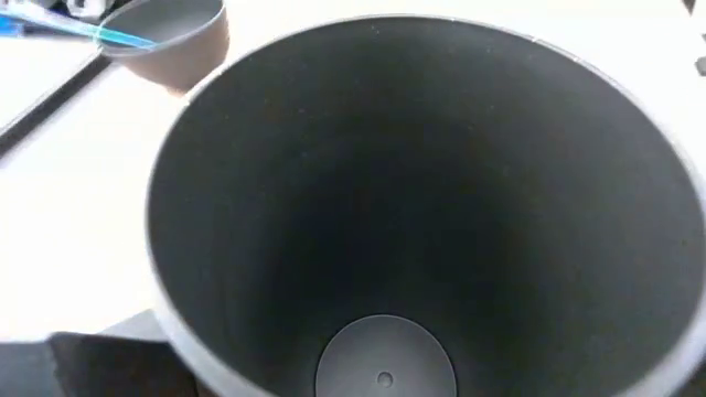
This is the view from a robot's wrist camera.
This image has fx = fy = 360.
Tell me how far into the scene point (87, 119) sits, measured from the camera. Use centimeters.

~44 cm

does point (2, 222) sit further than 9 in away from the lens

yes

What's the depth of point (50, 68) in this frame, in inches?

~21 in

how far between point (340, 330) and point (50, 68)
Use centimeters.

~63 cm

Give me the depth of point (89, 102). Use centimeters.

~46 cm

